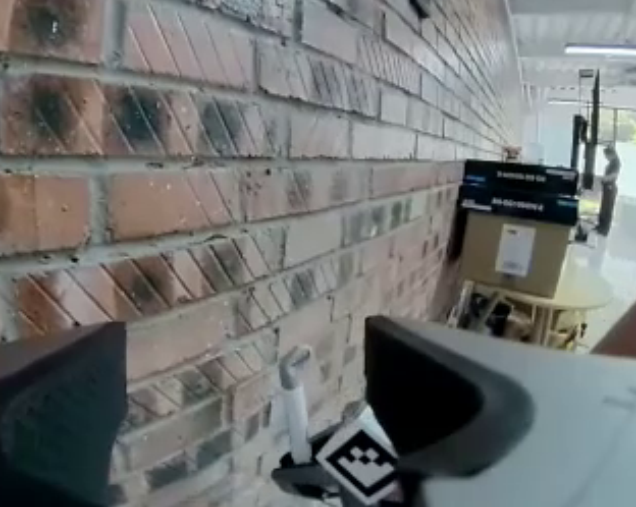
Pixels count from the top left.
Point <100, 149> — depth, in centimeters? 15.0
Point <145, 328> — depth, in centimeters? 22.1
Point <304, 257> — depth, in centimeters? 36.6
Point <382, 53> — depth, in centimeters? 39.3
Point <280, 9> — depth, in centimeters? 22.4
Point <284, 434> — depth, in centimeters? 47.3
